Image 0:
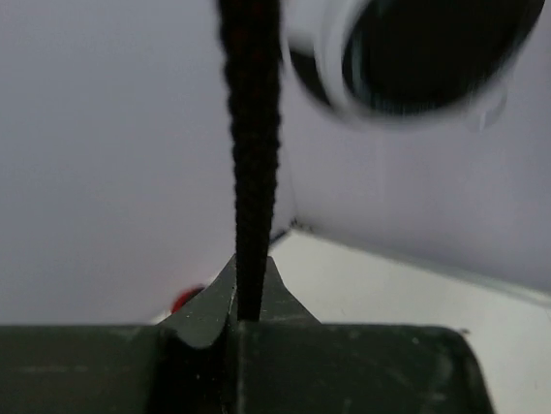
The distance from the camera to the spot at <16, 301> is 54 cm.
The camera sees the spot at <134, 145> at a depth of 63 cm.
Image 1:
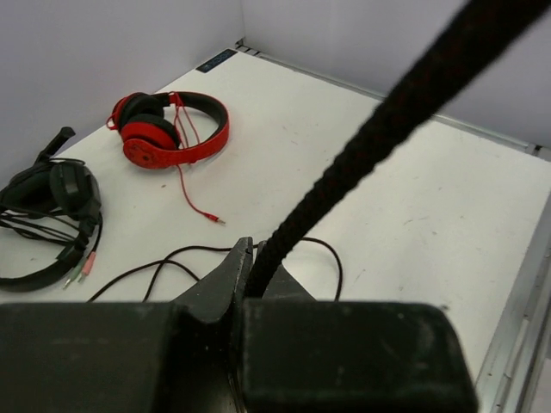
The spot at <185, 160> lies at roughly 53 cm from the camera.
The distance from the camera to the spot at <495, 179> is 51 cm.
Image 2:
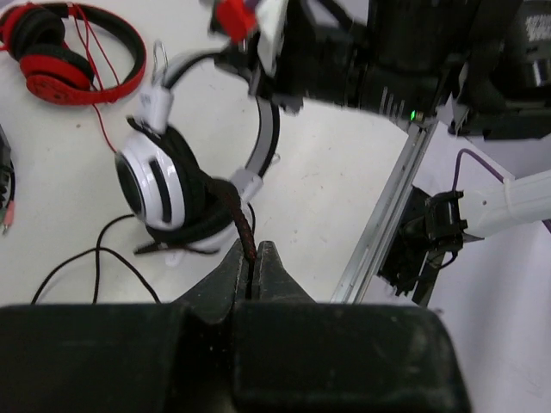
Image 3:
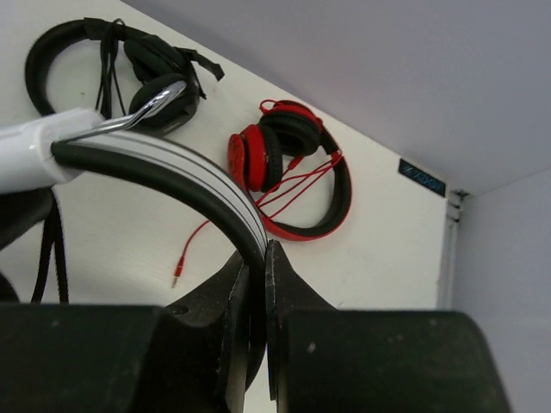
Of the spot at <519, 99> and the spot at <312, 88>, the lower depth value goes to the spot at <519, 99>.
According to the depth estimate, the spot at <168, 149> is 10 cm from the camera.
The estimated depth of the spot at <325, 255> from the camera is 49 cm.
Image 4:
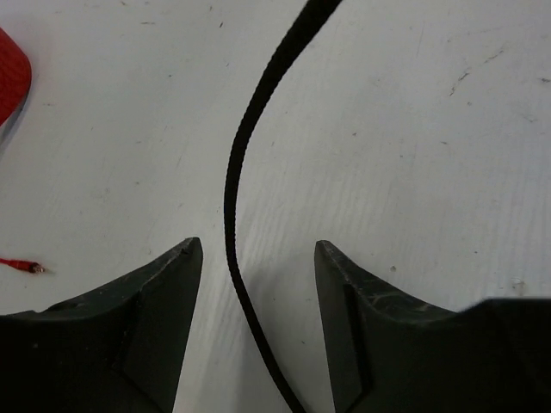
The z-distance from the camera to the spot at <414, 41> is 19 cm.
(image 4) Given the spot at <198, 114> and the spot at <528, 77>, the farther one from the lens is the spot at <198, 114>.
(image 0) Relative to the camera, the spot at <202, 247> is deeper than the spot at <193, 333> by 71 cm.
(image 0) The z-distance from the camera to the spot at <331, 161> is 82 cm.
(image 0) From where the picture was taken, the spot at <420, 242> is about 76 cm away.
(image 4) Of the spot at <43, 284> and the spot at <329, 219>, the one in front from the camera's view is the spot at <329, 219>.
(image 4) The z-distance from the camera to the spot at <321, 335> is 15 cm.
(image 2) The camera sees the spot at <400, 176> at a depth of 68 cm.
